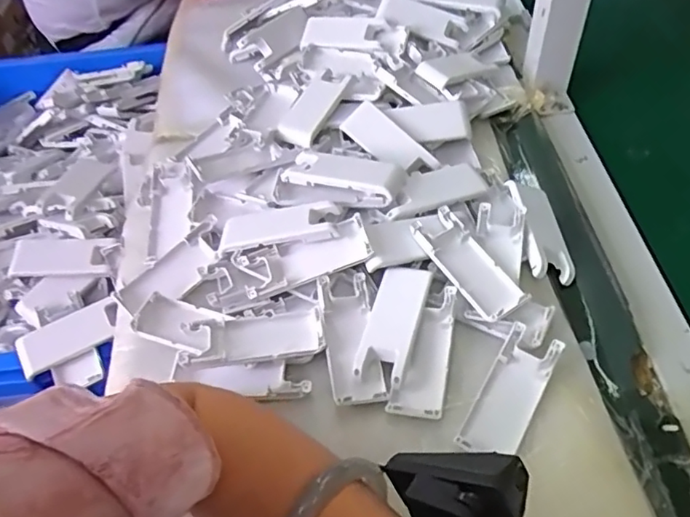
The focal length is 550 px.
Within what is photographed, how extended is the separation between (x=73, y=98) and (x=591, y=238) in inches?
26.68

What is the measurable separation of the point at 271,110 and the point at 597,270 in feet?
1.116

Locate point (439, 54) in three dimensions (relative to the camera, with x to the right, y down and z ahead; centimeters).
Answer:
(10.3, -22.0, 59.4)

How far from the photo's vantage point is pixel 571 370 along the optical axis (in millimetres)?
396

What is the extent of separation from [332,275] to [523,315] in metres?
0.154

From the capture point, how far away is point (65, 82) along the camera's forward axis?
77.4cm

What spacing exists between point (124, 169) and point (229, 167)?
180 mm

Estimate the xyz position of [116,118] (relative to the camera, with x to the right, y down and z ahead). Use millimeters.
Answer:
(-310, -190, 764)

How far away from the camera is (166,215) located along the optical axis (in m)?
0.499

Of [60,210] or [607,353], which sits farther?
[60,210]

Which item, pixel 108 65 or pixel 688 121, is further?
pixel 688 121

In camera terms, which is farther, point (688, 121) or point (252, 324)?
point (688, 121)

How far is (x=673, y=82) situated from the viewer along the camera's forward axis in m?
1.094

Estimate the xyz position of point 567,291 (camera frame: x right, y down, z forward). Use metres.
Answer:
(0.184, 0.028, 0.453)

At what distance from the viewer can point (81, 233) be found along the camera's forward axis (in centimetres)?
54.7

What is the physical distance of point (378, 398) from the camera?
39.0cm

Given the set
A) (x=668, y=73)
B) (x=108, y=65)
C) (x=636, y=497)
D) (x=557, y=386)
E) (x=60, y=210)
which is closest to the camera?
(x=636, y=497)

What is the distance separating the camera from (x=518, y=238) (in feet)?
1.488

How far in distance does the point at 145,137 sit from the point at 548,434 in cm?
52.5

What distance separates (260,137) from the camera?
528 mm

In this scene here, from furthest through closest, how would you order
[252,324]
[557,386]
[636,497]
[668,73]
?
[668,73] > [252,324] > [557,386] > [636,497]

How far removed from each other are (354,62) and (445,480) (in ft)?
1.519

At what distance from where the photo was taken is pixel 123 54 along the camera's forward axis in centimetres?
81.2
